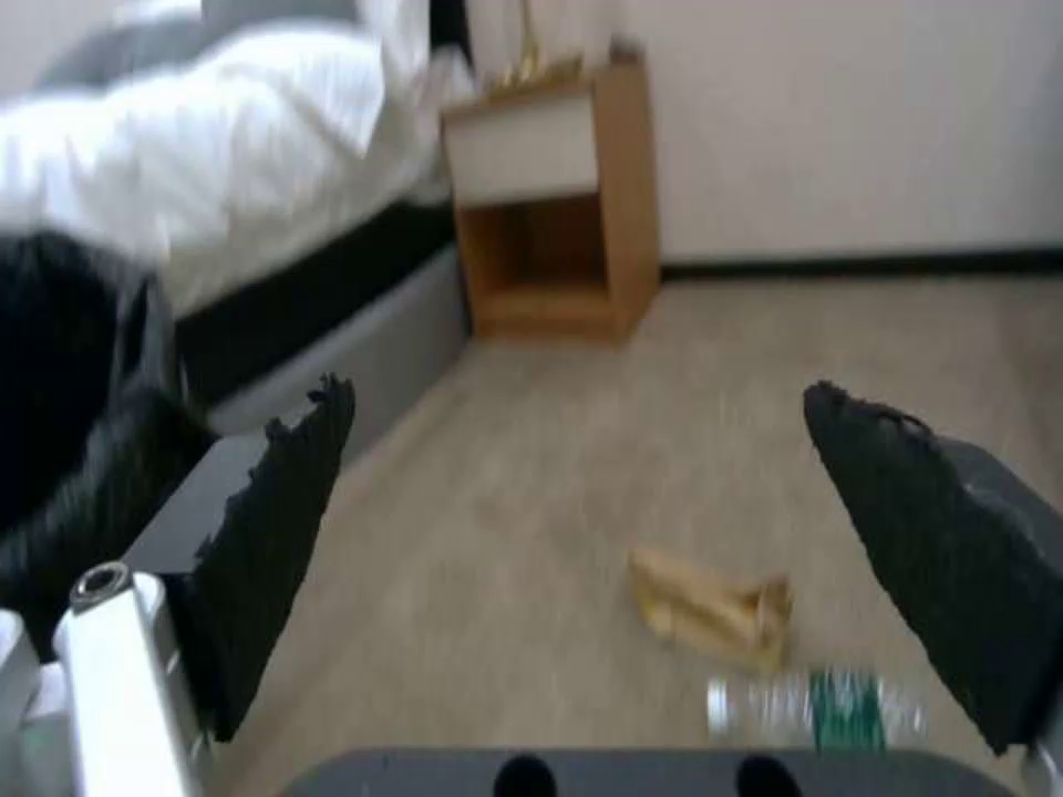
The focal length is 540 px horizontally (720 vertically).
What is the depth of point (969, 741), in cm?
48.3
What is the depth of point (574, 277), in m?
1.417
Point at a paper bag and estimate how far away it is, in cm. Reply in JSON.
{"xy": [714, 609], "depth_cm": 58.5}
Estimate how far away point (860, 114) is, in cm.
112.2
